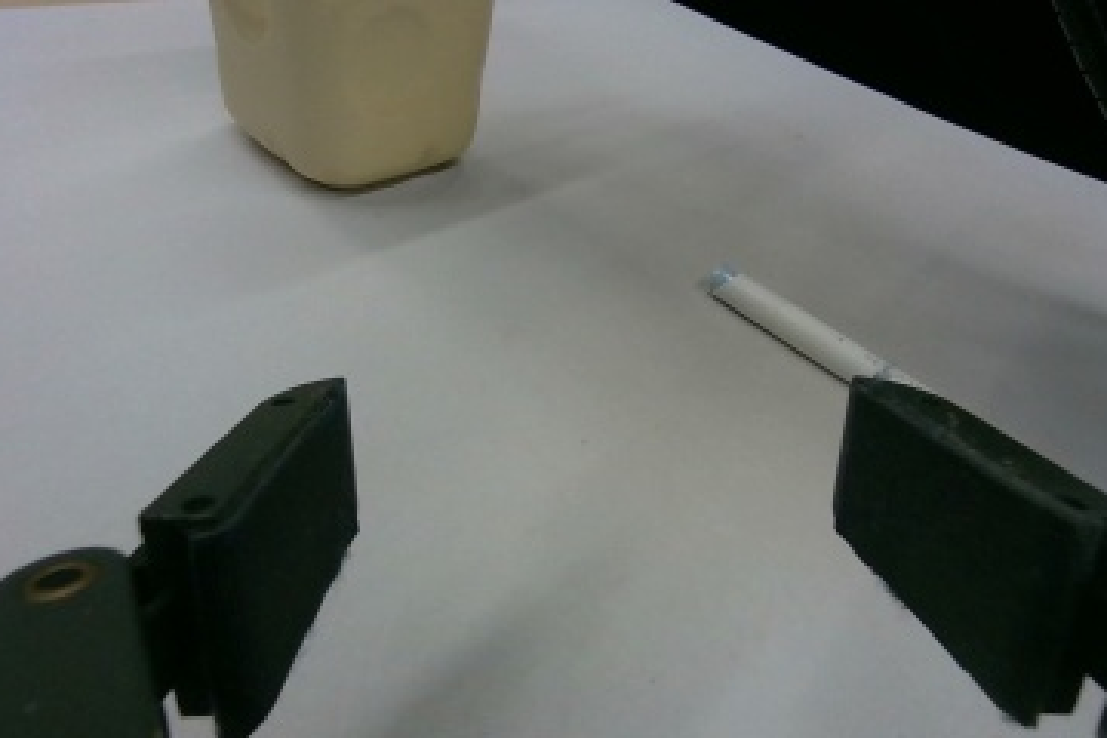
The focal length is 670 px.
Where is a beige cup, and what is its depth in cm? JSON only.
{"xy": [352, 72], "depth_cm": 22.0}
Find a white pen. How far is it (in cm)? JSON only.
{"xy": [782, 318], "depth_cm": 23.8}
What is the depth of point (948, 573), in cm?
7.8
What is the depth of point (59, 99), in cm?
27.0
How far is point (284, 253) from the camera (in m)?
0.23
